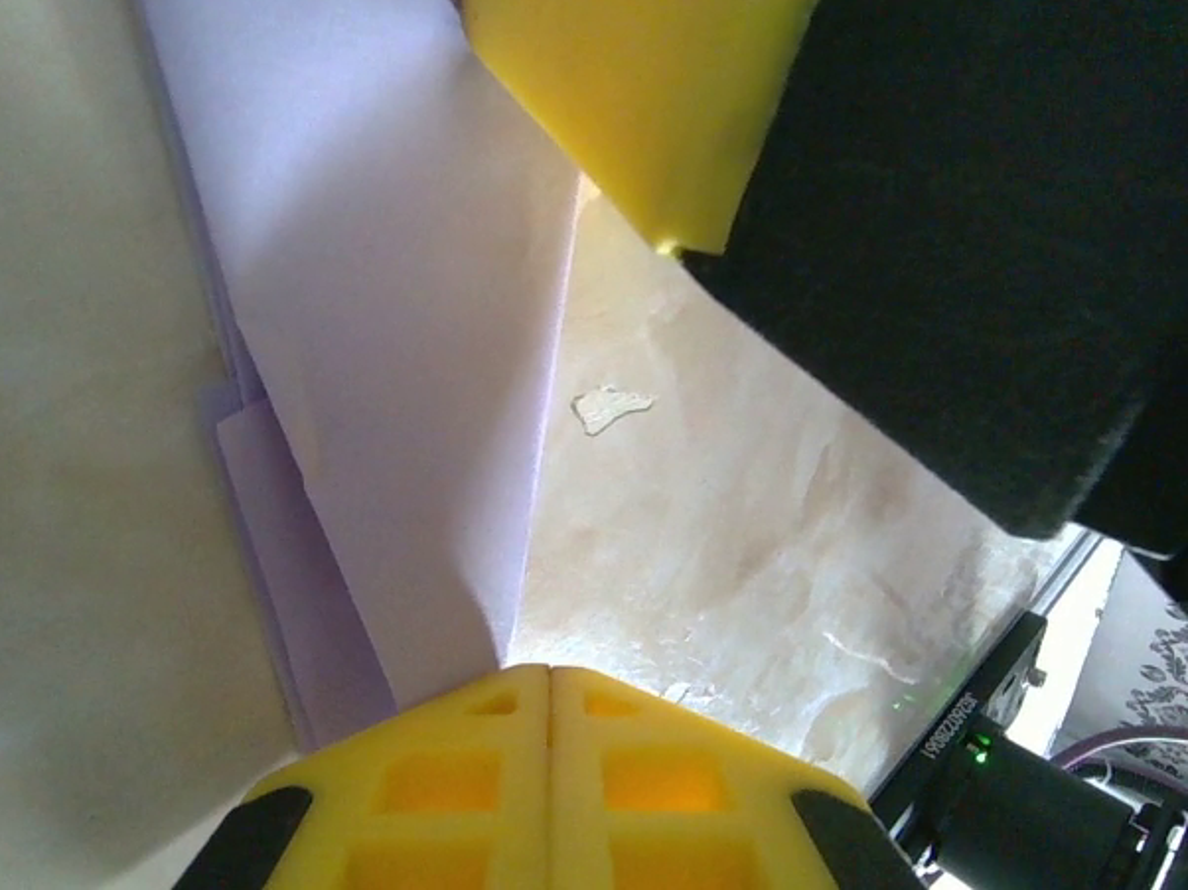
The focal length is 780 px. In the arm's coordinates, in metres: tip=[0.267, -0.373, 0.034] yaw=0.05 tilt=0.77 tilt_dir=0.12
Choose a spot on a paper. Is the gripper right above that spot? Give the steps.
Paper: pixel (387, 204)
Where the gripper would land: (486, 658)
Offset right in the image ≈ -0.007 m
Offset up in the image ≈ 0.058 m
Image right, in the arm's axes = (cos(yaw), sin(yaw)) = (cos(0.05), sin(0.05)) = (0.999, 0.050)
Image up, in the arm's axes = (-sin(yaw), cos(yaw)) = (-0.050, 0.999)
Move = offset right · image right + offset up · image up = -0.007 · (0.999, 0.050) + 0.058 · (-0.050, 0.999) = (-0.010, 0.058) m
New position = tip + move = (0.267, -0.373) + (-0.010, 0.058) = (0.257, -0.315) m
Length of the move = √((-0.010)² + 0.058²) = 0.059 m
Lined up (within 0.02 m)? 0.059 ≥ 0.02, so no
